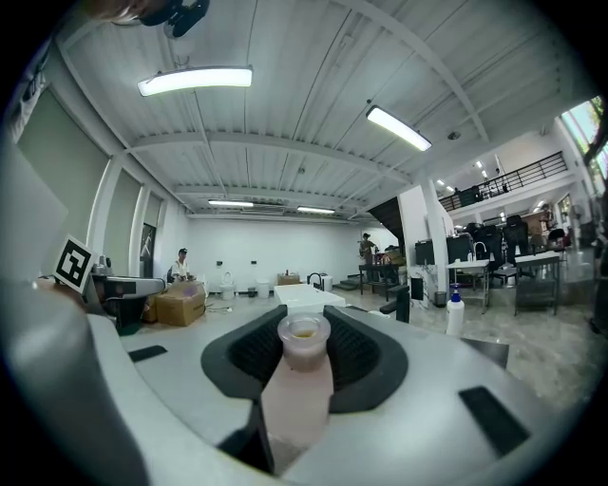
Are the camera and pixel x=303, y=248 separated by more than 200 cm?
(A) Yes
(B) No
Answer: A
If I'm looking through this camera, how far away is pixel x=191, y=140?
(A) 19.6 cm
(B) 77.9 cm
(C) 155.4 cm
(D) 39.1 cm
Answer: C
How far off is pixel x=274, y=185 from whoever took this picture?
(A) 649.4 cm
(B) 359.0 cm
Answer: B
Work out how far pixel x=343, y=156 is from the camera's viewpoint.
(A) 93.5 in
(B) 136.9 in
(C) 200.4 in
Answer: A
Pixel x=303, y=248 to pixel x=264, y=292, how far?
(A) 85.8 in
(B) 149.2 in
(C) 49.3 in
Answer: A
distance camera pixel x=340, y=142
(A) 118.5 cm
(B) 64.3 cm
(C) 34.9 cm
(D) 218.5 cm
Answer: D
